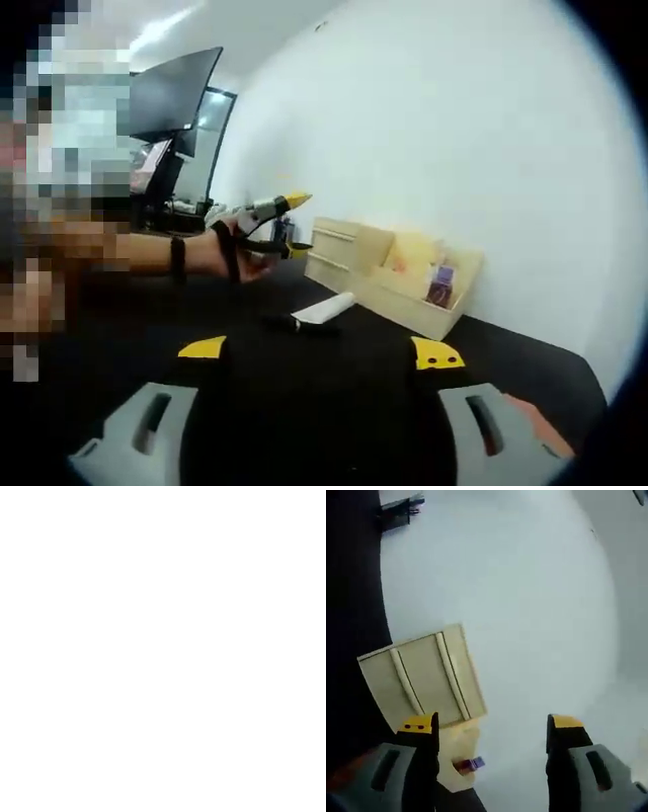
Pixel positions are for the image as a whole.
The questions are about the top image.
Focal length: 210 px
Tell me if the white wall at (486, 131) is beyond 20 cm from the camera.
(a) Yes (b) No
a
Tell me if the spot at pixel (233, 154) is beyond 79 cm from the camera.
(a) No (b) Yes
b
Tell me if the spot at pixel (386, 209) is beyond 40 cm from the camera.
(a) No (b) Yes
b
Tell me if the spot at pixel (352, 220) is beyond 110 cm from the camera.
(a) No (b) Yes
a
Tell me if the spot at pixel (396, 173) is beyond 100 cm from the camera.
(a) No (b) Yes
a
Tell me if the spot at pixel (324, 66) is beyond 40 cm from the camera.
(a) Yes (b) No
a
